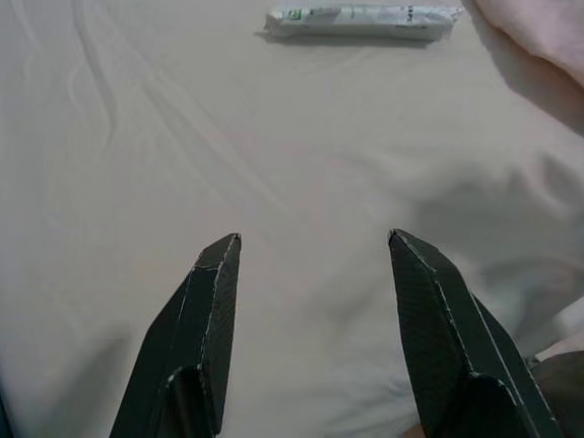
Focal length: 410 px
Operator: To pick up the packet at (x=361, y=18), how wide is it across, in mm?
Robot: 25 mm
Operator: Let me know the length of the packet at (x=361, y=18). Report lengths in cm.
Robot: 14.3 cm
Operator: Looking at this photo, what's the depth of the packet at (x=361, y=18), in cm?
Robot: 31.8 cm
